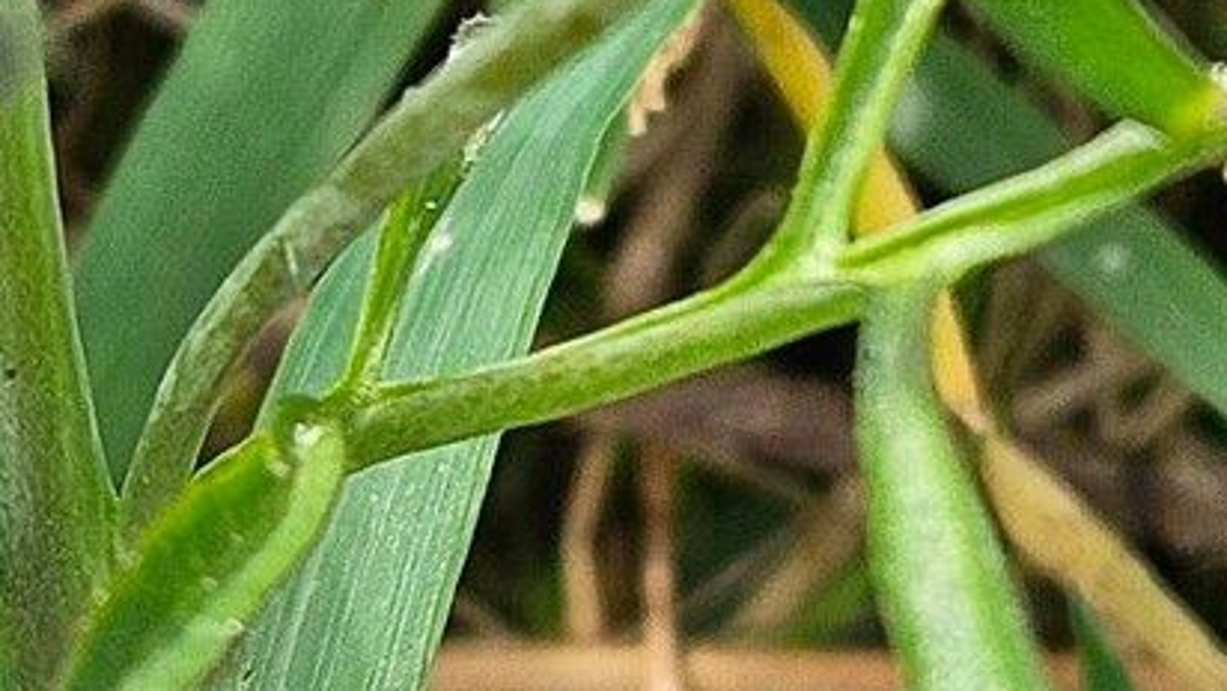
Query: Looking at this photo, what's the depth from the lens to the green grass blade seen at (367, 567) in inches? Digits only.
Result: 4.7
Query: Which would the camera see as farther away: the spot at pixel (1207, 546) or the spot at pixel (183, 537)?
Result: spot at pixel (1207, 546)
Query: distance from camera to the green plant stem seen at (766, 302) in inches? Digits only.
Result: 4.0
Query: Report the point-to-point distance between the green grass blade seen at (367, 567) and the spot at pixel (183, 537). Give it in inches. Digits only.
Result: 0.9
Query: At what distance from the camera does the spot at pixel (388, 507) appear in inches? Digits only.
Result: 4.7
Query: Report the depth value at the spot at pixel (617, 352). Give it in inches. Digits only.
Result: 4.0
